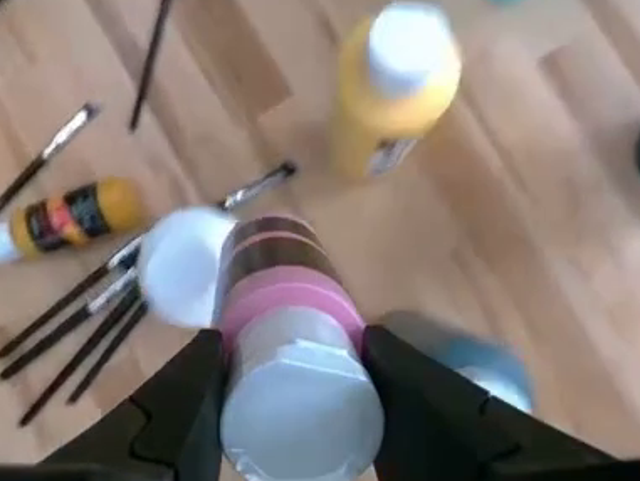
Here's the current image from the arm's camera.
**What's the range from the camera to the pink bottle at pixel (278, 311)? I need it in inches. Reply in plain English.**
The pink bottle at pixel (278, 311) is at a depth of 4.0 in.

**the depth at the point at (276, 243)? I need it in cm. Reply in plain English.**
Seen from the camera, the point at (276, 243) lies at a depth of 14.1 cm.

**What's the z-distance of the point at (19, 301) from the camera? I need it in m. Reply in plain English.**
Relative to the camera, the point at (19, 301) sits at a depth of 0.350 m.

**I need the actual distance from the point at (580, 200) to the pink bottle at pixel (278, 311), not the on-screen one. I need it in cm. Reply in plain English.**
The direct distance between the point at (580, 200) and the pink bottle at pixel (278, 311) works out to 30.4 cm.

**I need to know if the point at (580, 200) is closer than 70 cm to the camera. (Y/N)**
Y

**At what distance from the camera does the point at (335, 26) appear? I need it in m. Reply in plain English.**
In camera coordinates, the point at (335, 26) has a depth of 0.360 m.

